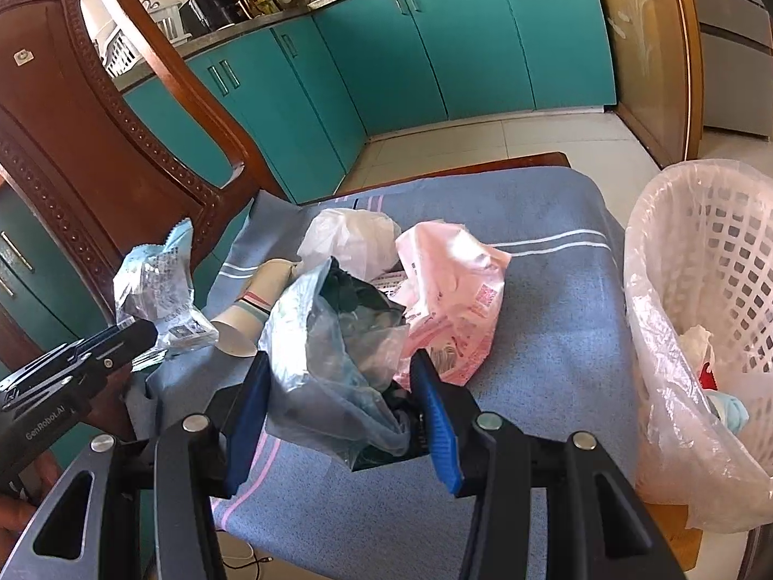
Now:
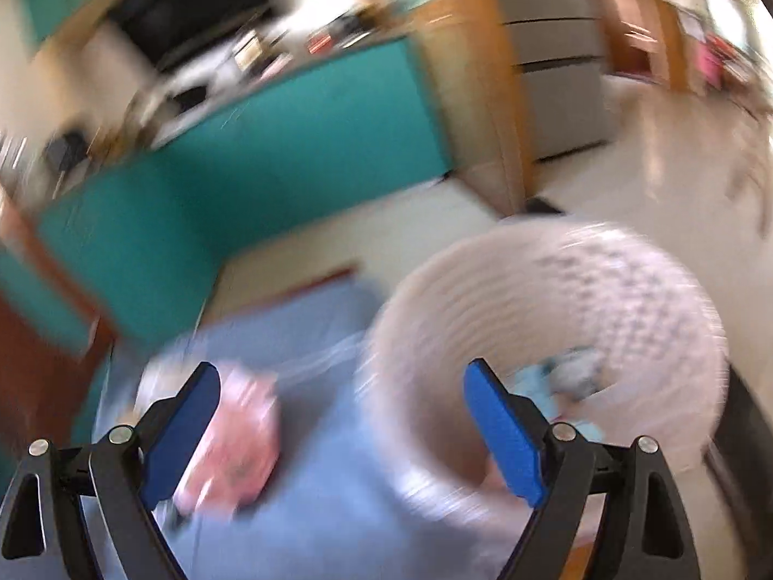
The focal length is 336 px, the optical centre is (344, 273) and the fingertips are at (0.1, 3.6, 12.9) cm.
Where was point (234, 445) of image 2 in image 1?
[458, 313]
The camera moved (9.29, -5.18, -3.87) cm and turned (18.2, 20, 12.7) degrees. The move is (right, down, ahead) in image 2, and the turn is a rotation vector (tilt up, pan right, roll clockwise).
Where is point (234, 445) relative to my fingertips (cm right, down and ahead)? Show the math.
In image 1: (458, 313)
Lens distortion: too large to triangulate
Depth ≈ 22.7 cm
Right of the camera ≈ -8.6 cm
Down from the camera ≈ 13.4 cm
Offset = (right, down, depth) − fingertips = (-8.6, 13.4, 22.7) − (0.1, 3.6, 12.9) = (-8.7, 9.8, 9.8) cm
Between the fingers? no
